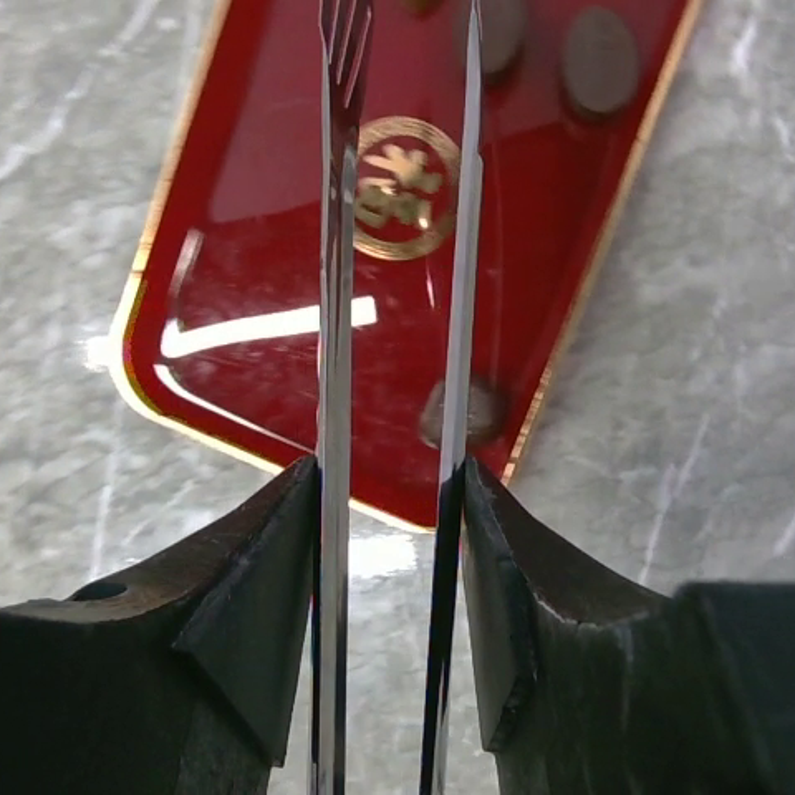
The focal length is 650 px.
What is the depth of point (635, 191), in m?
0.244
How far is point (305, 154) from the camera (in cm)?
26.3
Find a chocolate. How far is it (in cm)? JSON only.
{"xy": [600, 58], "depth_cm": 22.3}
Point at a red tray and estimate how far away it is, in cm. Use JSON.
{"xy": [217, 322], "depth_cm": 27.3}
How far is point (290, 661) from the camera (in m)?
0.116
